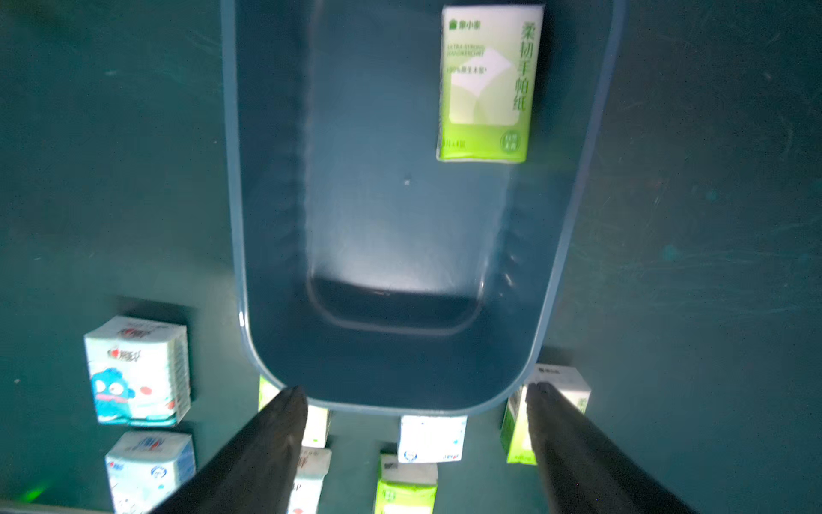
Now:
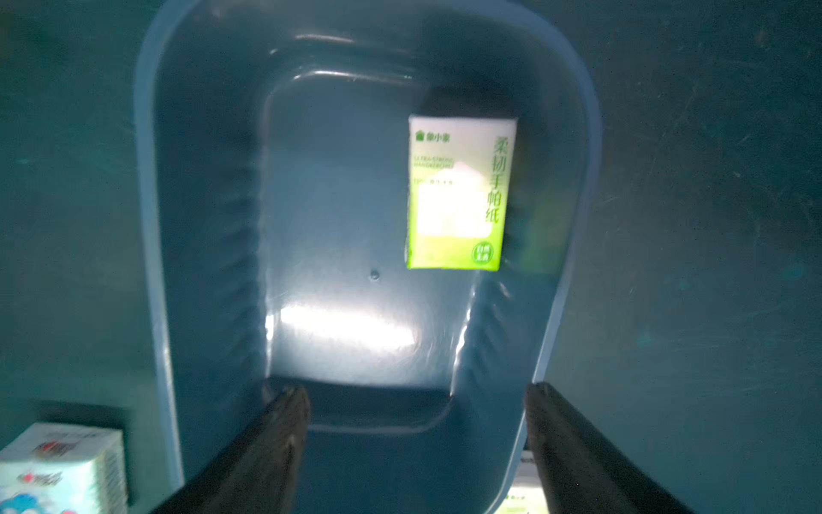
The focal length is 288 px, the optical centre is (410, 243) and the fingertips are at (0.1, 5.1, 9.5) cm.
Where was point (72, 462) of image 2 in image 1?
[149, 342]
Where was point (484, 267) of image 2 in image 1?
[512, 157]
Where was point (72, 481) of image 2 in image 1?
[149, 360]
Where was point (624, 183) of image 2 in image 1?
[649, 86]
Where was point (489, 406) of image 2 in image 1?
[513, 313]
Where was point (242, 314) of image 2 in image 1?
[290, 213]
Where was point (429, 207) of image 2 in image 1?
[460, 95]
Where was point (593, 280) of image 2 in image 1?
[618, 188]
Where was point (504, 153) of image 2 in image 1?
[532, 39]
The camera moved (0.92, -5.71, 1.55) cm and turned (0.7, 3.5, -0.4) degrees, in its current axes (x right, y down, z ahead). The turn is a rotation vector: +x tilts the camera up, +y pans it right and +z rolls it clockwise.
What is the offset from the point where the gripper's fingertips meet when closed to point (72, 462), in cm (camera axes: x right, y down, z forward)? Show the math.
In image 1: (149, 342)
Lens distortion: small
Corrected for the turn = (149, 342) rotated by (-0.7, -3.5, 0.4) degrees = (113, 350)
Disparity in y = 350 − 462 = -112 px
Pixels from centre = 350 − 243 = 107 px
Depth = (focal length × move down − pixels from centre × move ahead) ÷ disparity = (288 × (-5.71) − 107 × 1.55) ÷ (-112) = (-1644.48 − 165.85) ÷ (-112) = -1810.33 ÷ (-112) = 16.2 cm
Right of the camera ≈ -19.0 cm
Down from the camera ≈ 11.5 cm
Offset = (right, down, depth) − fingertips = (-19.0, 11.5, 16.2) − (0.1, 5.1, 9.5) = (-19.1, 6.4, 6.7) cm
Between the fingers? no
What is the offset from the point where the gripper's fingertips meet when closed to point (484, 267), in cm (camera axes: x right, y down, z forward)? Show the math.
In image 1: (512, 157)
Lens distortion: small, but non-square pixels can throw off triangulation
Depth by eye ≈ 15.8 cm
Right of the camera = (x − centre x) × depth ÷ focal length = (484 − 410) × 15.8 ÷ 288 = 4.1 cm
Down from the camera = (y − centre y) × depth ÷ focal length = (267 − 243) × 15.8 ÷ 288 = 1.3 cm
Offset = (right, down, depth) − fingertips = (4.1, 1.3, 15.8) − (0.1, 5.1, 9.5) = (4.0, -3.8, 6.3) cm
Between the fingers? no
